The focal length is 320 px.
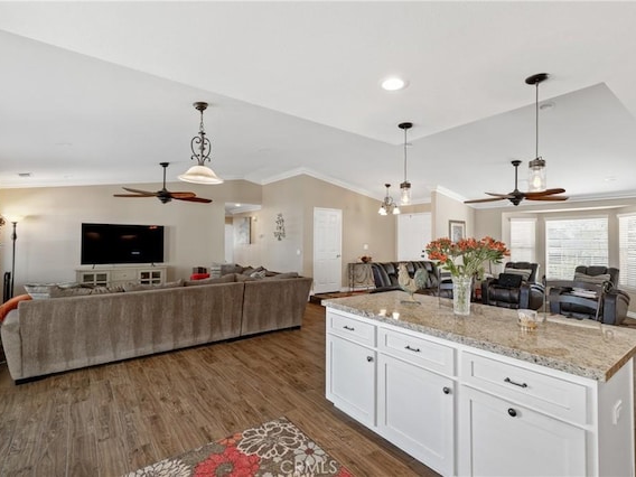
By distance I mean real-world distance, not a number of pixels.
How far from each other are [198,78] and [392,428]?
8.73 feet

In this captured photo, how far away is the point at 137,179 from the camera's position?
7.32 meters

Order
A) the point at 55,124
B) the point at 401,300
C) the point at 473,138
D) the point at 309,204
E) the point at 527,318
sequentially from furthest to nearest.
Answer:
the point at 309,204, the point at 473,138, the point at 55,124, the point at 401,300, the point at 527,318

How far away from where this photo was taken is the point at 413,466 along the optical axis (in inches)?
79.6

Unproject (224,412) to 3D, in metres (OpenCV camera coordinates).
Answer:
(-0.77, 1.45, 2.75)

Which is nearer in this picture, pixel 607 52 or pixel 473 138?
pixel 607 52

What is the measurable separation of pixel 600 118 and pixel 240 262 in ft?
31.3

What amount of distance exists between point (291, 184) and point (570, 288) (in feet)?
19.4

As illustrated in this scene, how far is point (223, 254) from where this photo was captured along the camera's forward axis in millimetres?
8323

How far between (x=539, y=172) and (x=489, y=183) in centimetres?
417

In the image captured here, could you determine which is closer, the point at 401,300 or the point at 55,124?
the point at 401,300

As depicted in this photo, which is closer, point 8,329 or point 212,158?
point 8,329

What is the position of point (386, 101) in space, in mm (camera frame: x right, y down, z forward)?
(531, -1049, 2462)

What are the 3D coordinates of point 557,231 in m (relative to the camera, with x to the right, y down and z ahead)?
(5.57, -0.17, 7.31)

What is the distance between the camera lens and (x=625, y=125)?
3.64 m

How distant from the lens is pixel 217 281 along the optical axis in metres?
4.60

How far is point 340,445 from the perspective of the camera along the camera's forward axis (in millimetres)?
2268

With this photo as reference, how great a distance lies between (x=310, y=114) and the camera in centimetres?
276

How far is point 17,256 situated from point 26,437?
5604 millimetres

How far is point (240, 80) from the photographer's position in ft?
7.13

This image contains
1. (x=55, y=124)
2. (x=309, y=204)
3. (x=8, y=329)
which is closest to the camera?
(x=8, y=329)

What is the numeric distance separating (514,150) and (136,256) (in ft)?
25.0

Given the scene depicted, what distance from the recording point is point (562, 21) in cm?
150
